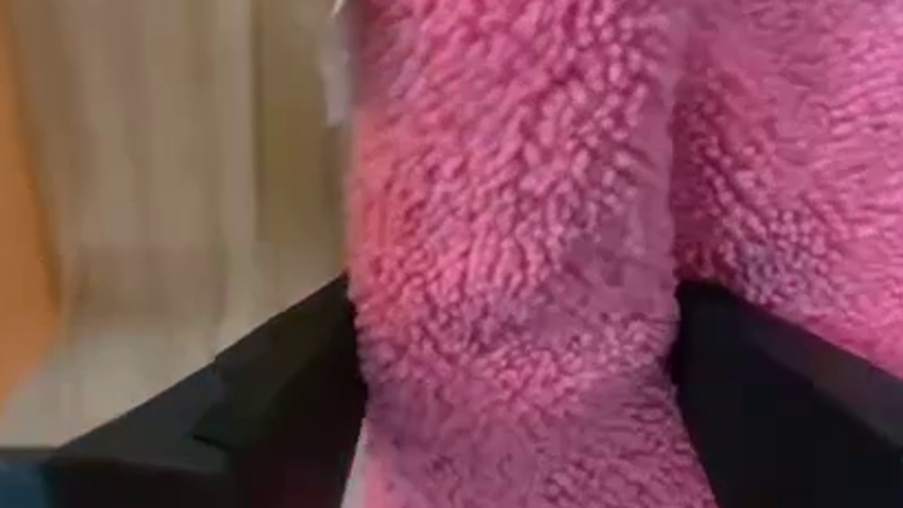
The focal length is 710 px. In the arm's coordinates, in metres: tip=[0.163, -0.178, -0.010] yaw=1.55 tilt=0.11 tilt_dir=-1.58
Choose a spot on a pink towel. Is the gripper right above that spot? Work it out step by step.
Pink towel: at (572, 181)
Where the gripper would land: (532, 310)
Gap right in the picture ≈ 0.004 m
Gap up in the picture ≈ 0.026 m
Picture right, in the arm's axes = (cos(yaw), sin(yaw)) = (cos(1.55), sin(1.55)) = (0.021, 1.000)
Picture up, in the arm's axes = (-sin(yaw), cos(yaw)) = (-1.000, 0.021)
Move = gap right × picture right + gap up × picture up = 0.004 × (0.021, 1.000) + 0.026 × (-1.000, 0.021) = (-0.026, 0.005) m
New position = tip + move = (0.163, -0.178) + (-0.026, 0.005) = (0.137, -0.173) m
Distance to move = √((-0.026)² + 0.005²) = 0.026 m
Lined up (within 0.02 m)? 0.026 ≥ 0.02, so no
